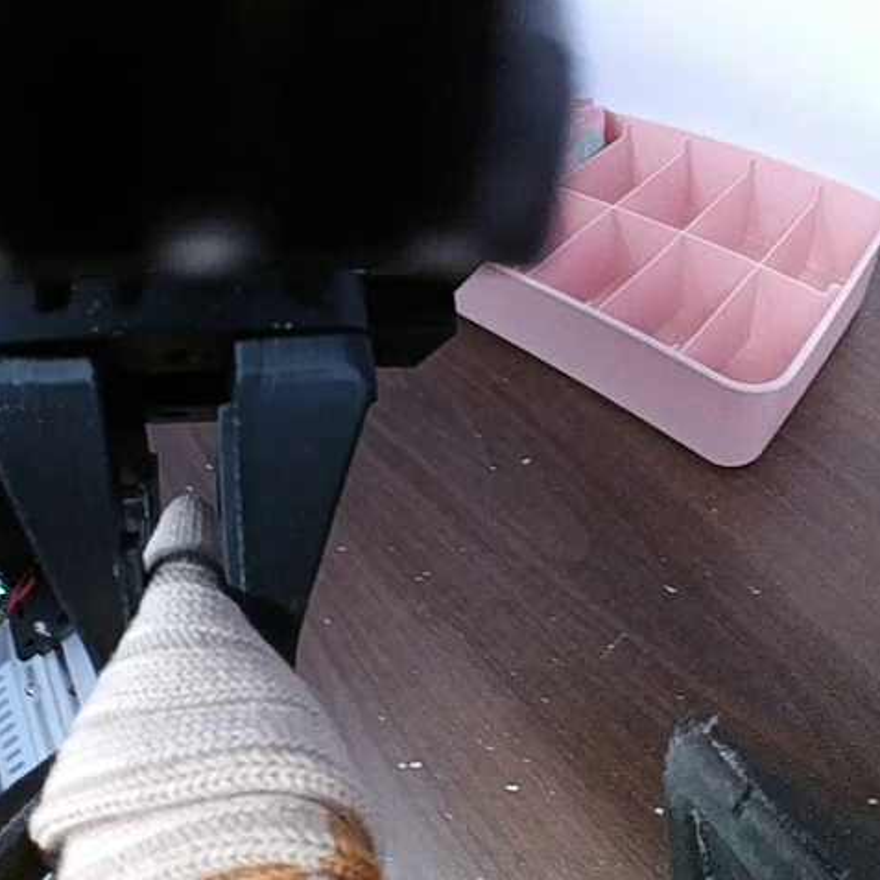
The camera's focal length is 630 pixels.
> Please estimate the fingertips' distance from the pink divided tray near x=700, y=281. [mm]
395
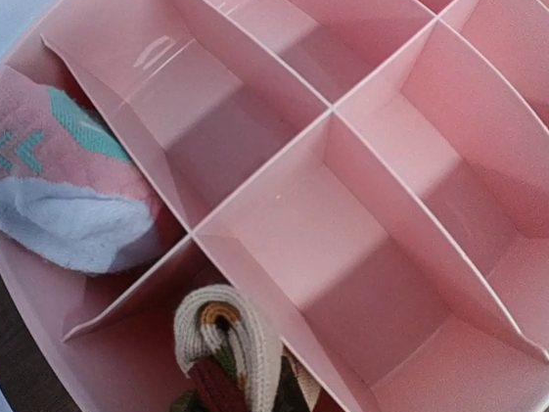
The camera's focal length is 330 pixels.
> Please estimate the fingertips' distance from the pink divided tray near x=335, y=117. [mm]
85
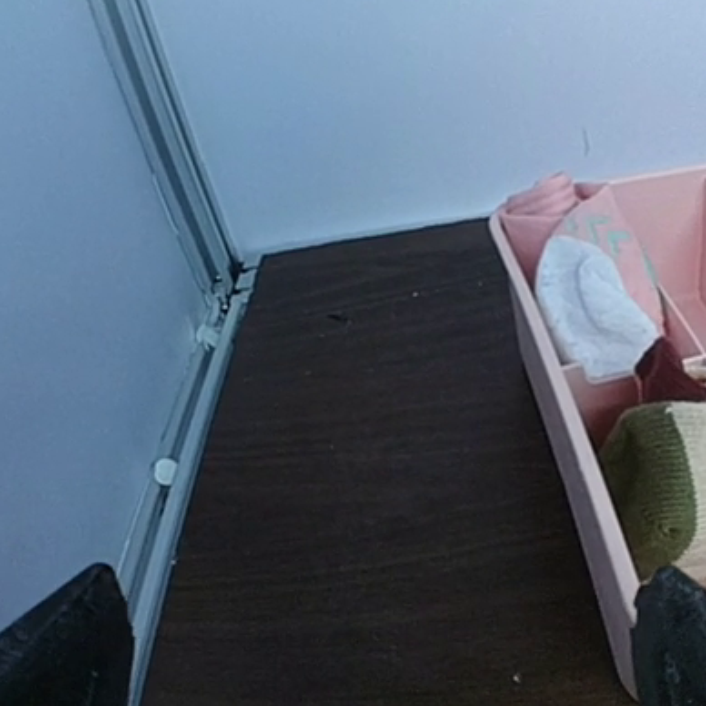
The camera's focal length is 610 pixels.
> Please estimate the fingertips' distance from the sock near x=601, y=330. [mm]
166
